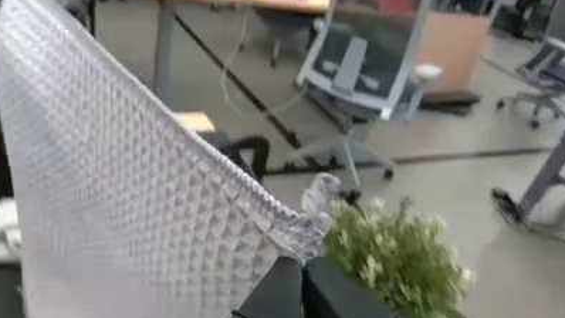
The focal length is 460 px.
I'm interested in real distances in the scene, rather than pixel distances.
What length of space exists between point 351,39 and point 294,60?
1810 millimetres

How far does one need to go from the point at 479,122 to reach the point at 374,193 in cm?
180.9

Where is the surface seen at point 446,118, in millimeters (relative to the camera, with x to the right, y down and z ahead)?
(1291, -312, 3767)

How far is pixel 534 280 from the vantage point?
7.260 ft

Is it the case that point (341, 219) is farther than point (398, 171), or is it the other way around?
point (398, 171)

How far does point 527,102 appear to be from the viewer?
4.424 m

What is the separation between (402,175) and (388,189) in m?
0.222

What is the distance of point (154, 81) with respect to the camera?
2.782 m

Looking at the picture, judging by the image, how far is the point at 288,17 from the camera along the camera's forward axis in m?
3.566

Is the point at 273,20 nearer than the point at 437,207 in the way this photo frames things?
No

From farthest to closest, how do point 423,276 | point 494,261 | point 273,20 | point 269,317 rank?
1. point 273,20
2. point 494,261
3. point 423,276
4. point 269,317

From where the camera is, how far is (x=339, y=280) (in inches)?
3.48

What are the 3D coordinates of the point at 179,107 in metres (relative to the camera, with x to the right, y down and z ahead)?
(-0.635, -0.313, 2.822)

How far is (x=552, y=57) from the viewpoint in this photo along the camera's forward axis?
4491 mm

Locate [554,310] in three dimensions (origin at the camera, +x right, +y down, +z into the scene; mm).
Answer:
(1204, 674, 2053)

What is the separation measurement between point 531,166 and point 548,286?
1381 mm

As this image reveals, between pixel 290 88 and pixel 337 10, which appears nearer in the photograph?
pixel 337 10

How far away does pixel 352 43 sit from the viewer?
227.7 centimetres

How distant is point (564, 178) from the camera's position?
2644 millimetres

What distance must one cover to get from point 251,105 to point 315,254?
3016 millimetres

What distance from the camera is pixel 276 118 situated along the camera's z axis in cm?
300.5

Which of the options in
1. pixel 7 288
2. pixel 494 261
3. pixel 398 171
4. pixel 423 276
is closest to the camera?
pixel 423 276

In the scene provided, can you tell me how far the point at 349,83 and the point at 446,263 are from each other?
190.3 cm
